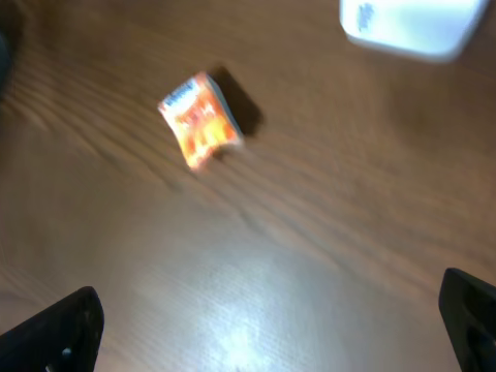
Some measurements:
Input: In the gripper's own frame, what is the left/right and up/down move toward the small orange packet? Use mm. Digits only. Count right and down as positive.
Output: [-58, -12]
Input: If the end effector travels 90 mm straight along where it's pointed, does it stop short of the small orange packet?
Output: yes
